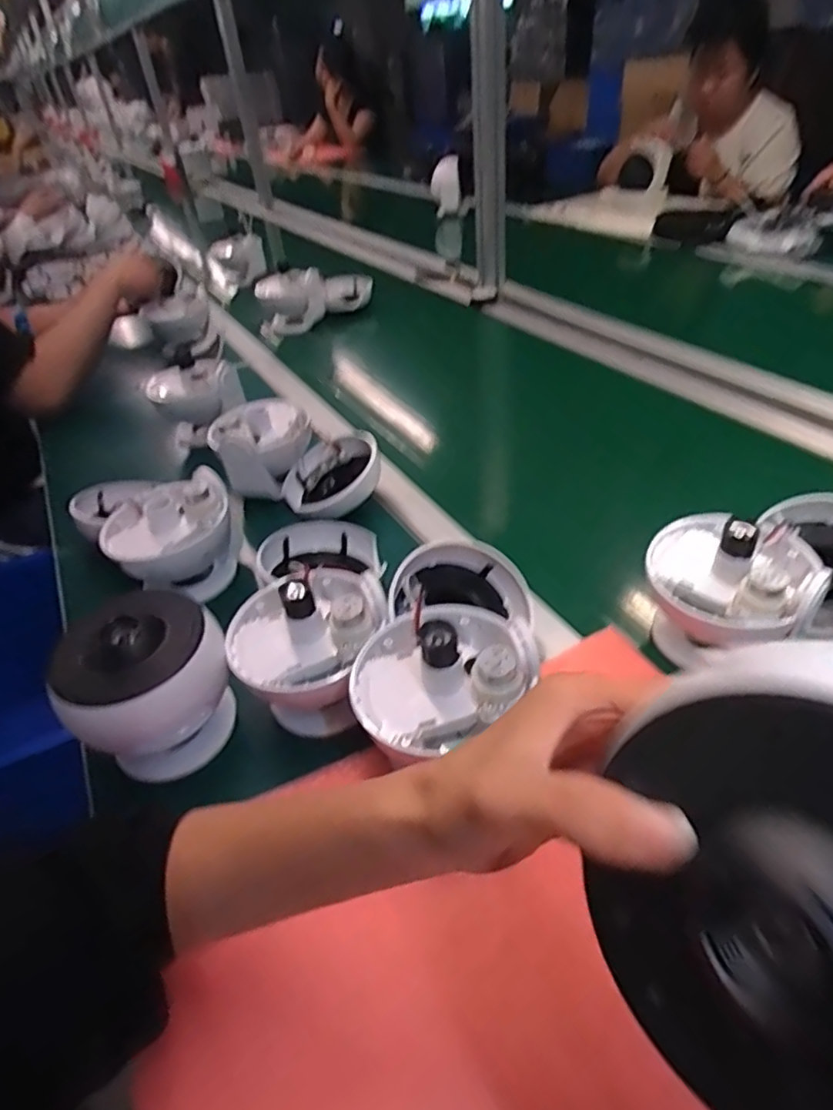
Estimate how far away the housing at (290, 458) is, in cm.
70.5
